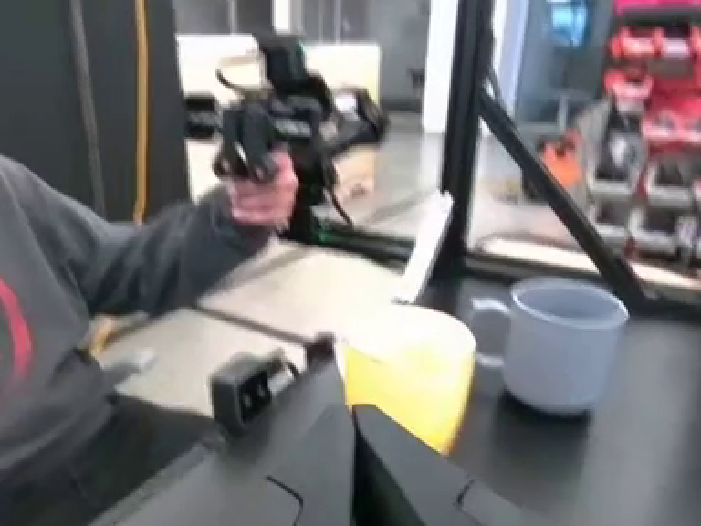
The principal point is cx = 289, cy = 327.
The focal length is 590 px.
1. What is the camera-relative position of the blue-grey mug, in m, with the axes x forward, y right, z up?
(0.450, 0.206, -0.011)
